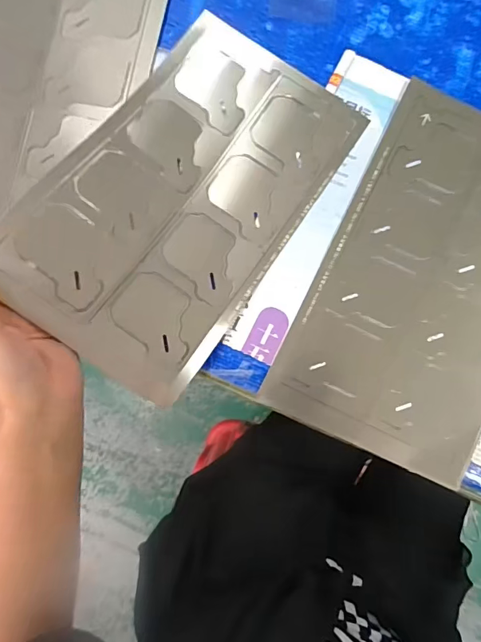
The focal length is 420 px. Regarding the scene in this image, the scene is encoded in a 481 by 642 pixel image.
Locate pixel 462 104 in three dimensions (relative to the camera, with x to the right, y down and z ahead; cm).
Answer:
(19.3, -18.6, 35.7)

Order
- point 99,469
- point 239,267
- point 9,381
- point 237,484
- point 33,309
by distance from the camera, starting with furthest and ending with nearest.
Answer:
point 99,469
point 237,484
point 239,267
point 33,309
point 9,381

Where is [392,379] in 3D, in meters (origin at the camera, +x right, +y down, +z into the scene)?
(0.126, 0.049, 0.332)

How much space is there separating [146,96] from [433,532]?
0.55 meters

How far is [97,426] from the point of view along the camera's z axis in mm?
1115

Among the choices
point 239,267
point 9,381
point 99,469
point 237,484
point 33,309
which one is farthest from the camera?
point 99,469

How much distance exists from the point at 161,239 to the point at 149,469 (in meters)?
0.89

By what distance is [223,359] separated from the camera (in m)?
0.35

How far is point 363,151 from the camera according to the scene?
35.9 centimetres

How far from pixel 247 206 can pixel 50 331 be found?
0.18 metres

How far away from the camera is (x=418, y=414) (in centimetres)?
32.4

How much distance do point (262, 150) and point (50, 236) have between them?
183mm

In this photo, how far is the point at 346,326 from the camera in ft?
1.12

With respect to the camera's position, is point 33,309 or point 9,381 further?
point 33,309

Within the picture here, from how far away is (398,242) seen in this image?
346mm

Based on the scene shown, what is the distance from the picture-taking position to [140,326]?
340 millimetres

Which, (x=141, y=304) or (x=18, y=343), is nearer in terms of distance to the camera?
(x=18, y=343)

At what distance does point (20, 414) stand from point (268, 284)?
7.83 inches

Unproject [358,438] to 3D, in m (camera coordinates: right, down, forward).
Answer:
(0.096, 0.096, 0.326)

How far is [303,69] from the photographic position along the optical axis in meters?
0.38

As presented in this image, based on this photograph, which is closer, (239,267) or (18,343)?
(18,343)

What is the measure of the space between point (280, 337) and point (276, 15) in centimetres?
28.4

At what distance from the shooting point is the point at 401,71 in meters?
0.37
